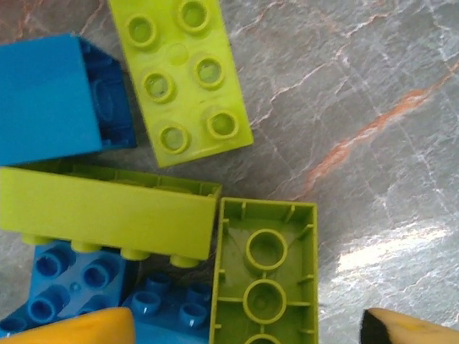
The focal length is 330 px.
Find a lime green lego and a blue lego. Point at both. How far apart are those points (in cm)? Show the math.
Lime green lego: pixel (173, 40), depth ≈ 9.9 cm
Blue lego: pixel (51, 97), depth ≈ 9.0 cm
Gap in the image plane ≈ 3.7 cm
Depth gap = 9.9 − 9.0 = 0.9 cm
Total distance = √(gap in the image plane² + depth gap²) = √(3.7² + 0.9²) = 3.8 cm
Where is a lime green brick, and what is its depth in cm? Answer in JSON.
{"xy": [138, 213], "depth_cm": 9.6}
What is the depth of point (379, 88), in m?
0.12
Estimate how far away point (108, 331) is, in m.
0.08
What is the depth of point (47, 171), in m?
0.11
